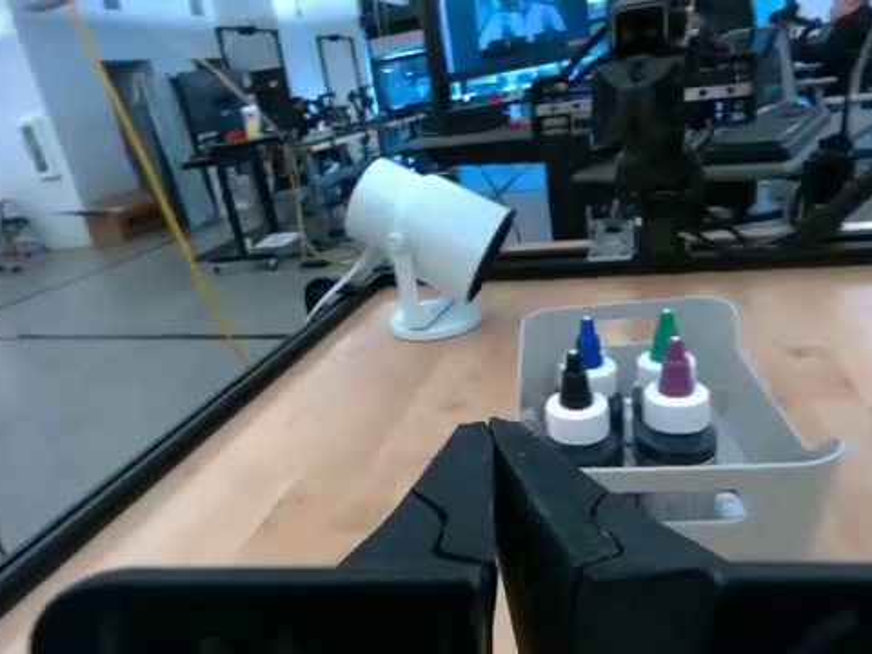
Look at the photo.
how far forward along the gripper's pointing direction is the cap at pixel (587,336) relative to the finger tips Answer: 18.5 centimetres
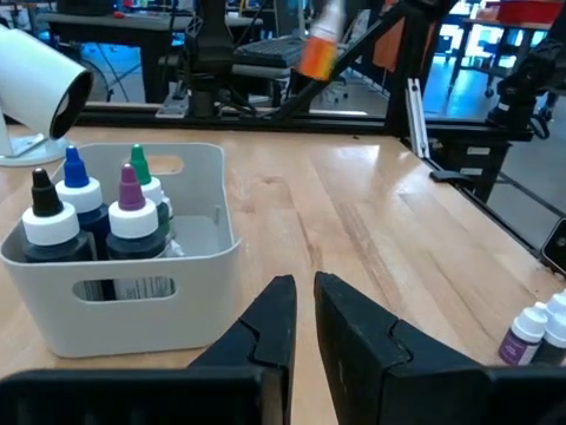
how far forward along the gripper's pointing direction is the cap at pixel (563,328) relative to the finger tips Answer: 11.6 centimetres
